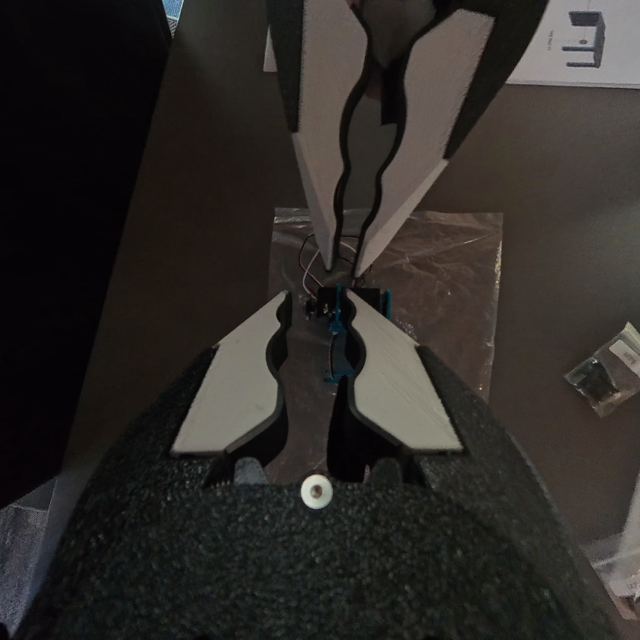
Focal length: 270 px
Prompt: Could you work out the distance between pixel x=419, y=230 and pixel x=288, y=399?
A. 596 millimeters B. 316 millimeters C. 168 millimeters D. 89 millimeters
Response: C. 168 millimeters

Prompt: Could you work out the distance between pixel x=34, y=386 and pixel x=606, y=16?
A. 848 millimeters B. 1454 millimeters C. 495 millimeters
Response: C. 495 millimeters

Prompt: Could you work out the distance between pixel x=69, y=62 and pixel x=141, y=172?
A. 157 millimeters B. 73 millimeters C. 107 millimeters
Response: B. 73 millimeters

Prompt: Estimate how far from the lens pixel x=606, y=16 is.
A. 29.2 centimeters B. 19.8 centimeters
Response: B. 19.8 centimeters

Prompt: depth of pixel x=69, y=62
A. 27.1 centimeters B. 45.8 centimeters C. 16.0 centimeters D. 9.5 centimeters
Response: C. 16.0 centimeters

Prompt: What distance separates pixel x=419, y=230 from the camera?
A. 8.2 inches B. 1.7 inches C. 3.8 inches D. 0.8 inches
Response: A. 8.2 inches

